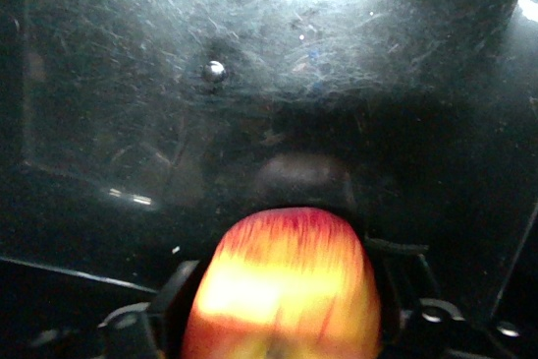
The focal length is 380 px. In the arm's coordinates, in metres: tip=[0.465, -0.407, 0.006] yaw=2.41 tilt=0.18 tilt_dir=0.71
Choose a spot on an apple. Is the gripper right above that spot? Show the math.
Apple: pixel (287, 293)
Spot straight below the gripper: (296, 253)
Error right in the picture ~ 0.002 m
Error up in the picture ~ 0.020 m (measured parallel to the ground, though from here the point appears below the landing spot)
Picture right, in the arm's axes = (cos(yaw), sin(yaw)) = (cos(2.41), sin(2.41)) = (-0.744, 0.668)
Picture up, in the arm's axes = (-sin(yaw), cos(yaw)) = (-0.668, -0.744)
Move = error right * picture right + error up * picture up = 0.002 * (-0.744, 0.668) + 0.020 * (-0.668, -0.744) = (-0.015, -0.014) m
Goal = tip + move = (0.465, -0.407) + (-0.015, -0.014) = (0.450, -0.421) m
Distance to move = sqrt((-0.015)**2 + (-0.014)**2) = 0.021 m
Lined up (within 0.02 m)? 0.021 >= 0.02, so no
